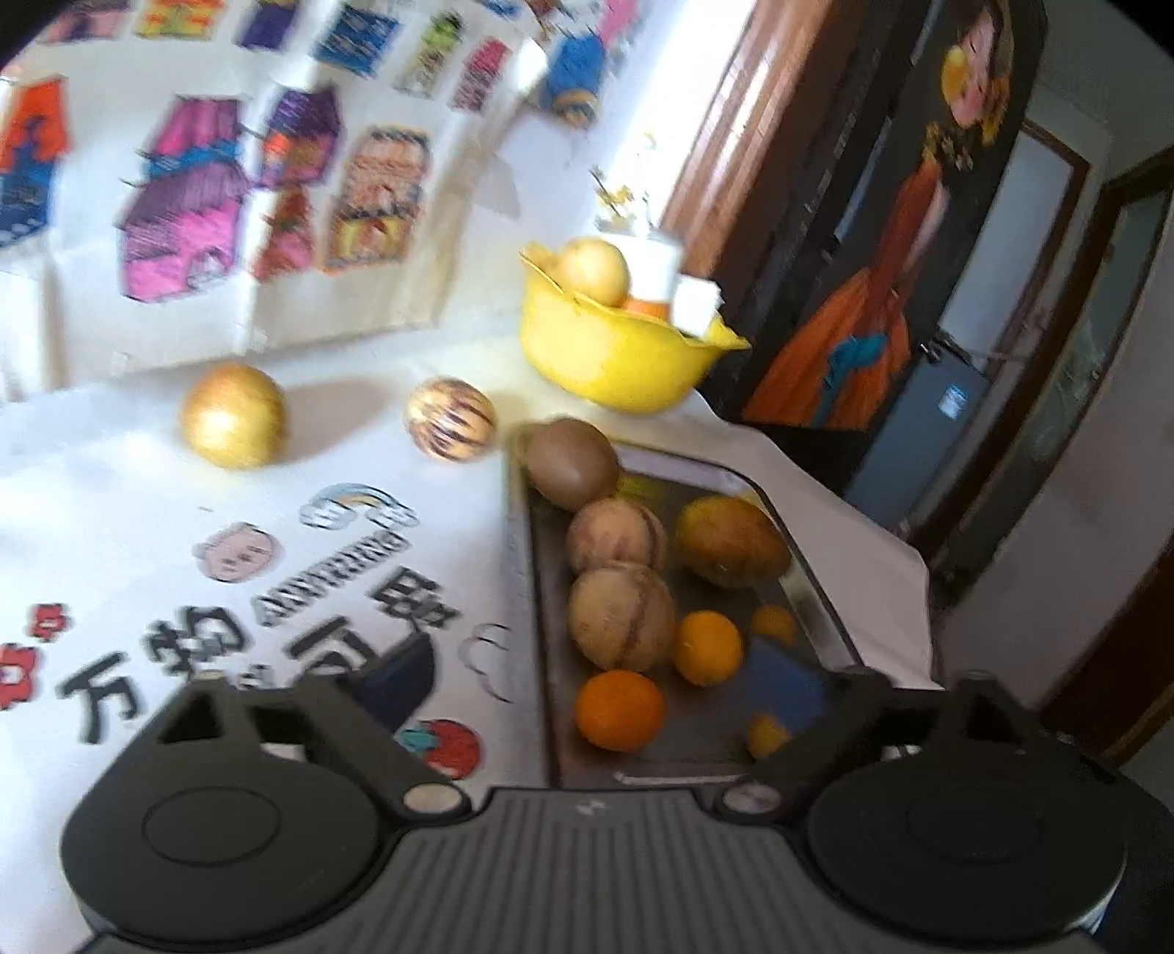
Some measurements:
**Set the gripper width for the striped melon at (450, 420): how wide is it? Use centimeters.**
Approximately 5.5 cm.

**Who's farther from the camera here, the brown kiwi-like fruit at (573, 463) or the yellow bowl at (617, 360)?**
The yellow bowl.

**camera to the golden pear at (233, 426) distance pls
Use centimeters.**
Approximately 21.8 cm.

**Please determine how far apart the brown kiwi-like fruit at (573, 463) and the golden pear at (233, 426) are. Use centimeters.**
Approximately 18.5 cm.

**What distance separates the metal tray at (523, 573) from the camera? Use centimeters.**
Approximately 25.0 cm.

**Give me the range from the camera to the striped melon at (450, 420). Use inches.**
Approximately 11.6 in.

